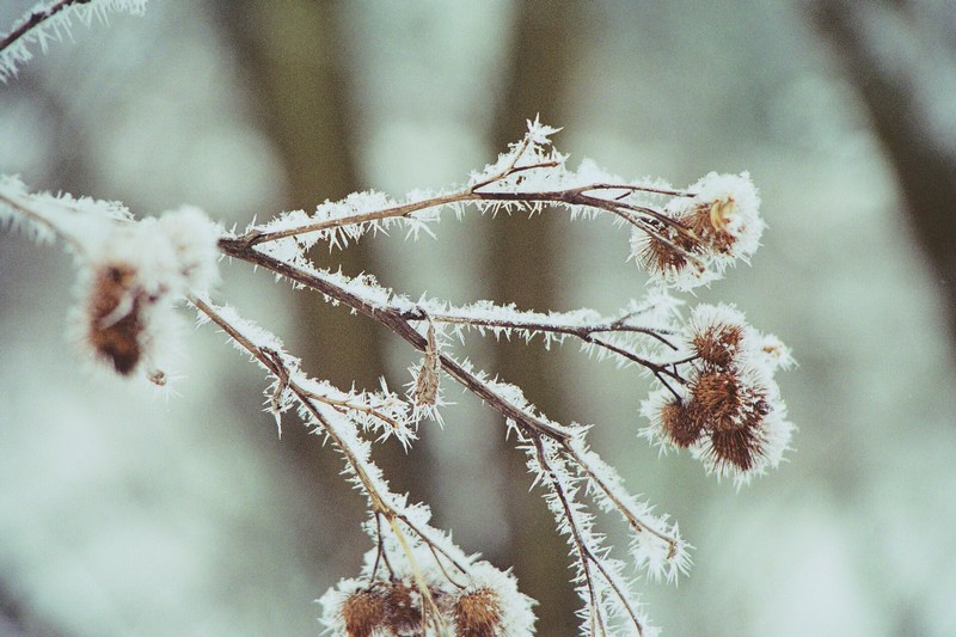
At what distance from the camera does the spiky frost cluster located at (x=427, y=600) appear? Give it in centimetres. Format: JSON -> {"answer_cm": 37.3}
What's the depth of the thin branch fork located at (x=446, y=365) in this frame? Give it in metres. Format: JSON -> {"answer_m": 0.390}
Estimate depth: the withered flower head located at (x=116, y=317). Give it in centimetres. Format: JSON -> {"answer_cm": 28.4}
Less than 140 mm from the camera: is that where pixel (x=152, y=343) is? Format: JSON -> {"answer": false}
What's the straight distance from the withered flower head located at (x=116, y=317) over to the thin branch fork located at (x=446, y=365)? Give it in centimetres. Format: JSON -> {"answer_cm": 14.7}
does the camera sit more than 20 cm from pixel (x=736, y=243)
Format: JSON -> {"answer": true}
